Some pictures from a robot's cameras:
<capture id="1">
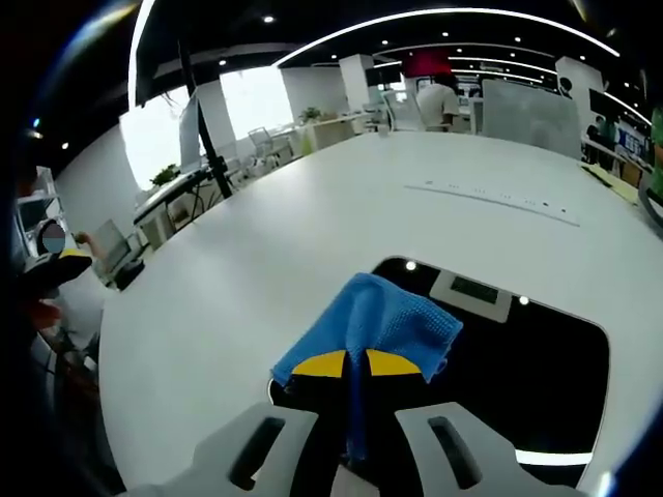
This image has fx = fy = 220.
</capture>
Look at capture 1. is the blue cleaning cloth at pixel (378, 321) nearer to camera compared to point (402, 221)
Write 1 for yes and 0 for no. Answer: 1
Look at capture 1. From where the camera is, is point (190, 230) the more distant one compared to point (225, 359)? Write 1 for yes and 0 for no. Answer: 1
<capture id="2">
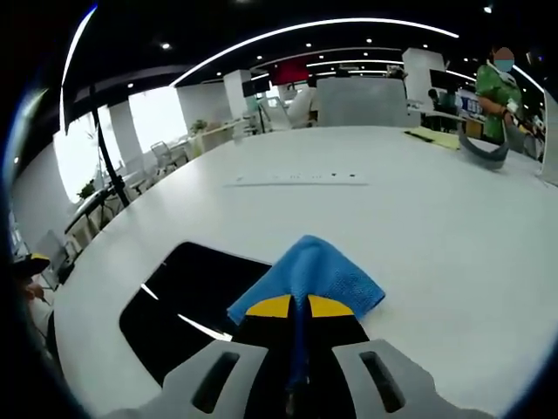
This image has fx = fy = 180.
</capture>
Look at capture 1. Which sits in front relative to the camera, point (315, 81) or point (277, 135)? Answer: point (277, 135)
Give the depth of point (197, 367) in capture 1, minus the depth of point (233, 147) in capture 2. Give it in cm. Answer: -64.1 cm
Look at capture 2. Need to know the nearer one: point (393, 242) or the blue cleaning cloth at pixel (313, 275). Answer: the blue cleaning cloth at pixel (313, 275)
